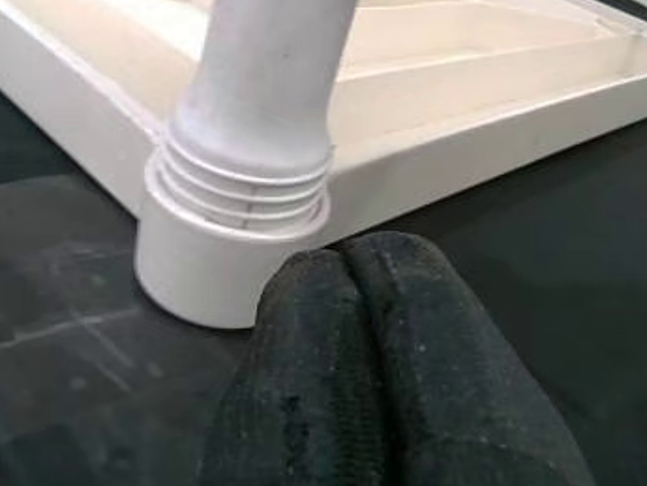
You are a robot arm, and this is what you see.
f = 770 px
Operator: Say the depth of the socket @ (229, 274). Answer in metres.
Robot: Roughly 0.197m from the viewpoint.
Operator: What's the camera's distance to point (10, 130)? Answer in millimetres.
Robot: Roughly 277mm.
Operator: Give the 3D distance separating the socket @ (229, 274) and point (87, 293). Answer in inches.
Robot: Around 1.8in, point to point.
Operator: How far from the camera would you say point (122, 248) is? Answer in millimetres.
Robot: The depth is 225mm.
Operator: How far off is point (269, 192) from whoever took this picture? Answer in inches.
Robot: Maybe 7.4in.
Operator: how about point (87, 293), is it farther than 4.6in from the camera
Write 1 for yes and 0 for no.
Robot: 1
